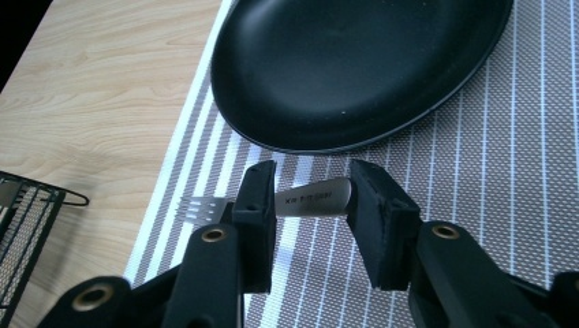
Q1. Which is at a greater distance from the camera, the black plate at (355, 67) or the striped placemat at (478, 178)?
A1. It's the black plate.

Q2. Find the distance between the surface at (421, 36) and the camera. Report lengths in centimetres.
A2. 19.4 centimetres or so.

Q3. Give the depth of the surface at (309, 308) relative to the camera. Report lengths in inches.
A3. Close to 6.8 inches.

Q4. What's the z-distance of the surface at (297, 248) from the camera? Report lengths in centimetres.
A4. I'd estimate 19.0 centimetres.

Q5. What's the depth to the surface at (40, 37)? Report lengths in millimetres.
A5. It's about 546 millimetres away.

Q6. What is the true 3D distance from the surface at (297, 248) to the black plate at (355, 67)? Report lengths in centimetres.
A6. 13.0 centimetres

